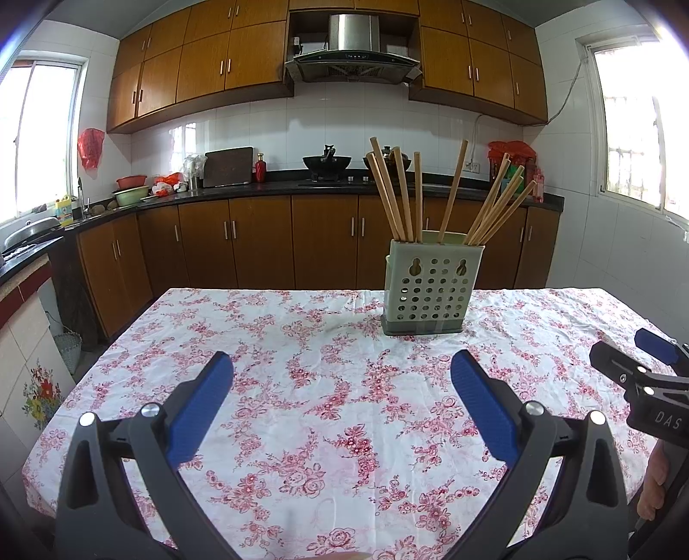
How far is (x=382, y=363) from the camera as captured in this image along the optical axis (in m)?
0.315

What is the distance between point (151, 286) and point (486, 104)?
2763 mm

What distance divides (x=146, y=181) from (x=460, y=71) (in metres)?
2.615

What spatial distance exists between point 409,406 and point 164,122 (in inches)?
101.08

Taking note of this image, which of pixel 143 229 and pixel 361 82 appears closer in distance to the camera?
pixel 143 229

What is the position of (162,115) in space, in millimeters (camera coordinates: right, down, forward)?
(-1391, -1281, 1380)

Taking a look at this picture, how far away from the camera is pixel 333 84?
157.2cm

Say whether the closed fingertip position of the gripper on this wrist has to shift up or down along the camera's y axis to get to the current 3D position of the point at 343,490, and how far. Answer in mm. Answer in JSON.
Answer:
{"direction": "down", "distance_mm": 133}

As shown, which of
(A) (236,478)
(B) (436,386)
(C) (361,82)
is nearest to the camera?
(A) (236,478)

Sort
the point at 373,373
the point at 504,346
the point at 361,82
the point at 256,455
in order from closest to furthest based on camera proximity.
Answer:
the point at 256,455 → the point at 373,373 → the point at 504,346 → the point at 361,82

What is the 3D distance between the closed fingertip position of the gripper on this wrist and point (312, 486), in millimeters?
139

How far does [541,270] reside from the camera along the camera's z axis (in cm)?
158.1

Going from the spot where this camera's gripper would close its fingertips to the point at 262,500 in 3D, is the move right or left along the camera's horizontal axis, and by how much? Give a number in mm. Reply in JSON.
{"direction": "left", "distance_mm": 63}

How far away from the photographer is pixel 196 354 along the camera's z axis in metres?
0.310

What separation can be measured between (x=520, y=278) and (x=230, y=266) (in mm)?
1978

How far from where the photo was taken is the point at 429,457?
0.190 metres

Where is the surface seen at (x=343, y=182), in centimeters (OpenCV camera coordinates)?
(0.5, -58.7, 149.9)

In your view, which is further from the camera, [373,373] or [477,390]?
[373,373]

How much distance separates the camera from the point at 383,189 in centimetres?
26.5

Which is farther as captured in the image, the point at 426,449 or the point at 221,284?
the point at 221,284

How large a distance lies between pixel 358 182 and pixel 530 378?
1416 mm

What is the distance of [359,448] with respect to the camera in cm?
20.4

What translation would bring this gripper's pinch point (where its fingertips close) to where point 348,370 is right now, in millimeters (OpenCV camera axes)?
(7, 72, 174)

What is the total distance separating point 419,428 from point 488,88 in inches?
79.96

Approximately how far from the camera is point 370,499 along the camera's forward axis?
0.156m

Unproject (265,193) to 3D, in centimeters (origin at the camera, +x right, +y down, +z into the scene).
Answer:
(-42.6, -48.5, 136.8)

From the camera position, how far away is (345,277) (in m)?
1.579
